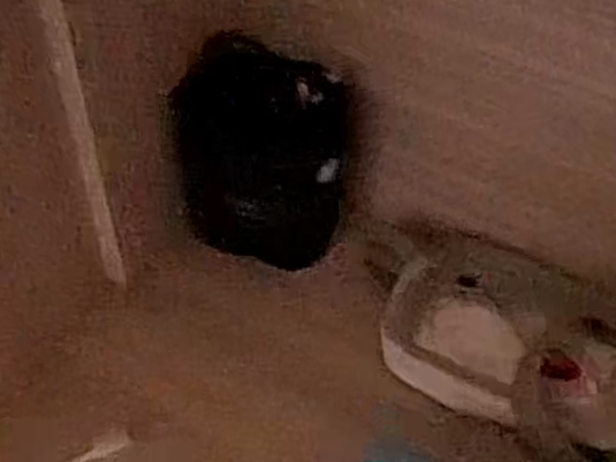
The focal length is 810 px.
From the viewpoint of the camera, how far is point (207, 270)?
78.4cm

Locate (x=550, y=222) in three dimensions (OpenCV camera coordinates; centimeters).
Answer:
(20.8, -0.7, 70.0)

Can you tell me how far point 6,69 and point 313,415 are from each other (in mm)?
366

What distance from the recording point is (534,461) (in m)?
0.594

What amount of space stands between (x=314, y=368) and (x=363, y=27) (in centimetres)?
28.9

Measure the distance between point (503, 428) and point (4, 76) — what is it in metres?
0.464

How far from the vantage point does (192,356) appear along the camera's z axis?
2.337 ft

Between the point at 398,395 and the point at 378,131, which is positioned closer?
the point at 398,395

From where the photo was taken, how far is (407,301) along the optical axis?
2.217 ft

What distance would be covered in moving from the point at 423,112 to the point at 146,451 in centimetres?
36.4

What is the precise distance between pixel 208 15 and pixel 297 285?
0.870 feet

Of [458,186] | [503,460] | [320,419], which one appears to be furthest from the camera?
[458,186]

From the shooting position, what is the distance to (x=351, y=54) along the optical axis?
68.4 cm

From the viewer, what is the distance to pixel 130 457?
642 mm

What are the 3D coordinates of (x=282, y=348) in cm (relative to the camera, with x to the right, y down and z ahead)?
(-2.2, 10.4, 71.5)

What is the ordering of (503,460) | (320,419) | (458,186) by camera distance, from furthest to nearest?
(458,186), (320,419), (503,460)

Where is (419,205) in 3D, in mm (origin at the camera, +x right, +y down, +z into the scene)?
(102, -23, 743)

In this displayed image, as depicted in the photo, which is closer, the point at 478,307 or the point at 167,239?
the point at 478,307

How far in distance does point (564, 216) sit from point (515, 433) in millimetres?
198

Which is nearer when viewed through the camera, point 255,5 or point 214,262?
point 255,5

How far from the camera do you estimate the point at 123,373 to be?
0.689m

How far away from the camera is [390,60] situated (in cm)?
68.4

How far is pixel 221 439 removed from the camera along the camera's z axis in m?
0.657
